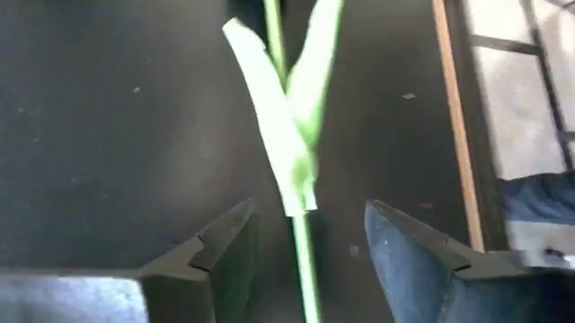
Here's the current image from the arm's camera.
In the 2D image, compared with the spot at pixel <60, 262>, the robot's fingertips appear higher.
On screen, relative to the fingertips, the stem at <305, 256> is lower.
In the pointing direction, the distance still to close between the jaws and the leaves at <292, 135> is 1 inch.
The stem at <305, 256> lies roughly 1 inch from the fingertips.
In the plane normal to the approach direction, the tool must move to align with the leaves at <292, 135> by 0 inches left and 1 inch up.
